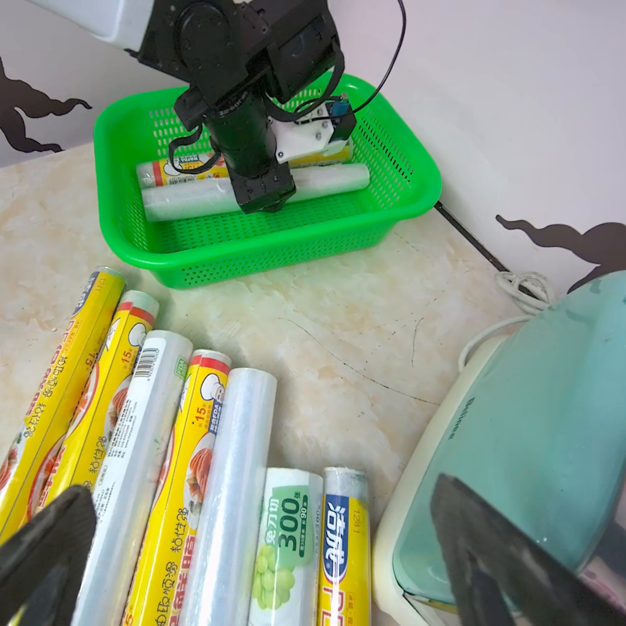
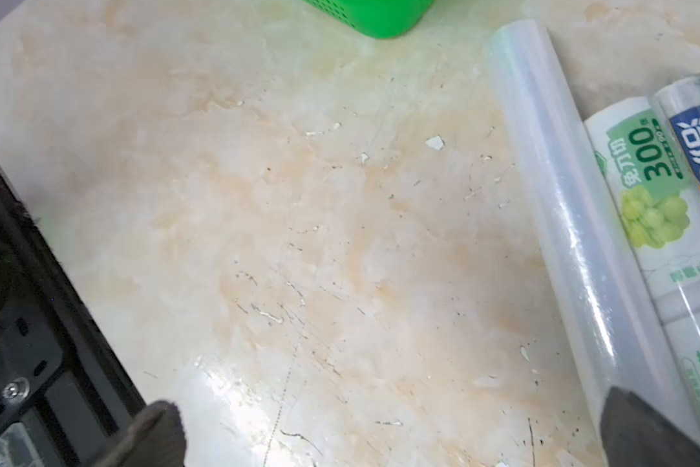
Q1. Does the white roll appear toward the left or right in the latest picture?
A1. Right

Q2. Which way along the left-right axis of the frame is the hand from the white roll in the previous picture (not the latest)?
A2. Right

